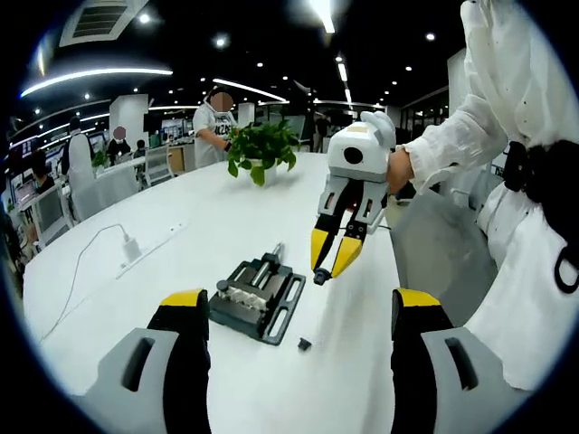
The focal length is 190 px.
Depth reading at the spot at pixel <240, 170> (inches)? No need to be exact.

47

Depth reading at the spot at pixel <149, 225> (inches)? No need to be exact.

20

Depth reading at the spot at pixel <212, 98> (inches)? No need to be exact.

53

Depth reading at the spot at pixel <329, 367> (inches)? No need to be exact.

7

